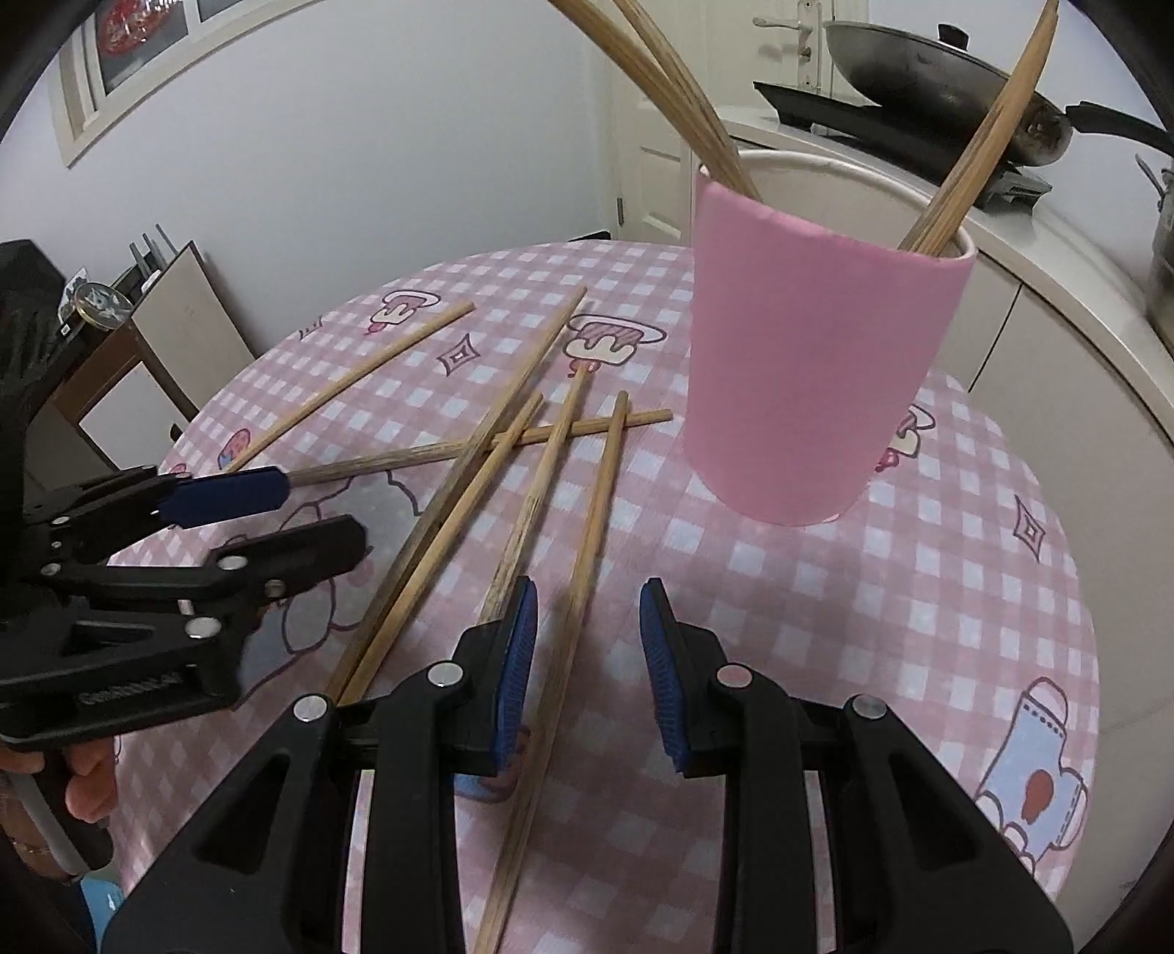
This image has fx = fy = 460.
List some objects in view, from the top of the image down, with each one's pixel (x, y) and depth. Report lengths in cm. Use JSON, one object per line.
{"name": "pink cup", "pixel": [814, 337], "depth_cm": 9.2}
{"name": "wooden chopstick", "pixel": [403, 459], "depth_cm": 18.8}
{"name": "wooden chopstick", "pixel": [498, 594], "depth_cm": 14.7}

